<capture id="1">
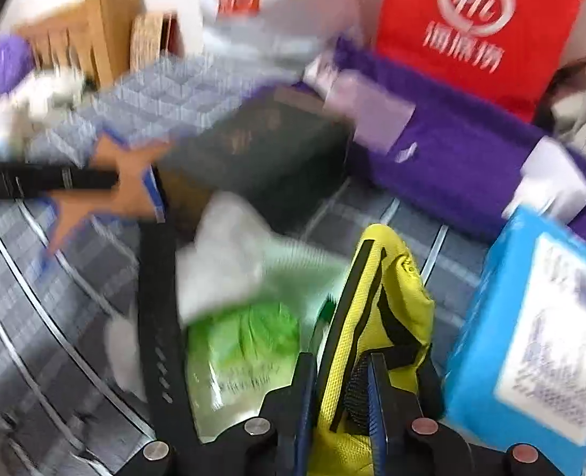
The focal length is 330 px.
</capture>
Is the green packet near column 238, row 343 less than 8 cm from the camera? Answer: no
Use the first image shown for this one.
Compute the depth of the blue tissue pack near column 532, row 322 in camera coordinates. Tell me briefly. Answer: Roughly 12.4 cm from the viewpoint.
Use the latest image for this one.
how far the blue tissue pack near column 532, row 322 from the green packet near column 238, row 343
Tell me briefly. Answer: Just about 14.2 cm.
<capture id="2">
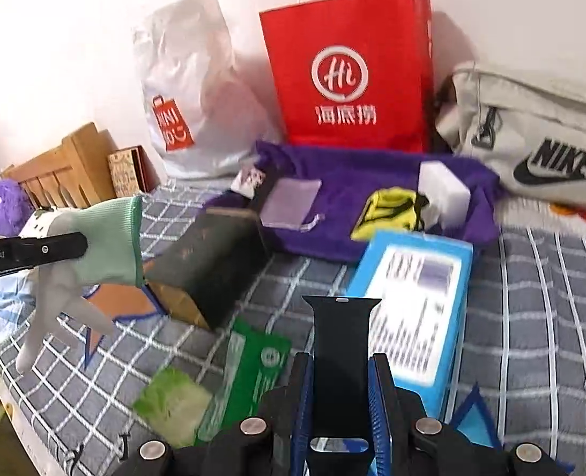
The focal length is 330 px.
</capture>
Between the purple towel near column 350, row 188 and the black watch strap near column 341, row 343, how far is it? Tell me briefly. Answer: 36.6 cm
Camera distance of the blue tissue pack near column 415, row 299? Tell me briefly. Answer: It's roughly 22.1 cm from the lens.
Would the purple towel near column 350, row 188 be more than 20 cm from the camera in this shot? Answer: yes
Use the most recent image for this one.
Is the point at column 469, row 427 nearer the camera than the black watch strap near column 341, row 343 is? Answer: no
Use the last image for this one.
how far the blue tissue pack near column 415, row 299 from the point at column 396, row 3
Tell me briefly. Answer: Around 37.1 cm.
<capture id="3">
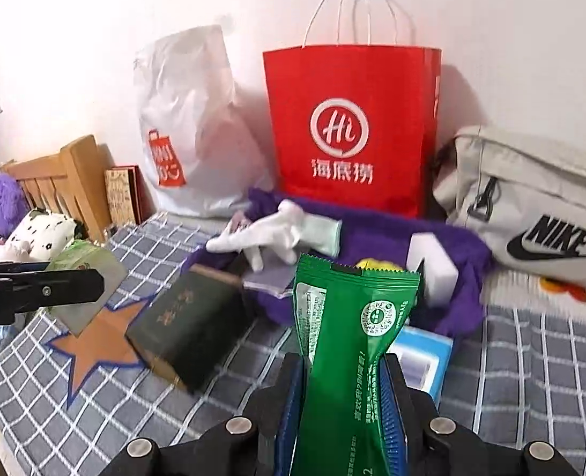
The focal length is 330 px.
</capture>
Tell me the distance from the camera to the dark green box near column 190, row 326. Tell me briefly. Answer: Approximately 29.5 cm.
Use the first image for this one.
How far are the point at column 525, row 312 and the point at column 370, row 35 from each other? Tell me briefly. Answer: They're about 43.0 cm apart.
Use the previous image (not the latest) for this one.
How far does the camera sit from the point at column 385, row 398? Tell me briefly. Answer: It's about 8.0 cm away.
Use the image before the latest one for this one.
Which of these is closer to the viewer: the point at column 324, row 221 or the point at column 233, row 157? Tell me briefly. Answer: That would be the point at column 324, row 221.
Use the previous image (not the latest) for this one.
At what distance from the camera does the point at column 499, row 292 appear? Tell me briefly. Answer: Approximately 27.0 cm.
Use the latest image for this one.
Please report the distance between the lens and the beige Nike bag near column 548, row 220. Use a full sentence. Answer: The beige Nike bag near column 548, row 220 sits about 32.3 cm away.
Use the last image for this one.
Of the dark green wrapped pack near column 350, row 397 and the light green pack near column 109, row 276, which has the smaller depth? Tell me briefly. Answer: The dark green wrapped pack is nearer.
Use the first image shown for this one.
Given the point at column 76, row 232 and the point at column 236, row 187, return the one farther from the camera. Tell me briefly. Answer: It's the point at column 76, row 232.
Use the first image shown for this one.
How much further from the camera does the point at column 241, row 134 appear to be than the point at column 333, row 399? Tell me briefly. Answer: The point at column 241, row 134 is 10.8 cm farther back.
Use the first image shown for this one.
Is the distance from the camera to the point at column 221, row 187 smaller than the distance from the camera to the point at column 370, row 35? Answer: yes
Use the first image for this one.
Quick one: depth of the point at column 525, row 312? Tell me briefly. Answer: Maybe 12.8 cm.
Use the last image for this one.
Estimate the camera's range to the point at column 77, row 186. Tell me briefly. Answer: The depth is 90.1 cm.
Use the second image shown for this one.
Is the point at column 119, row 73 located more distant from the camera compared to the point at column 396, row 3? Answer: yes
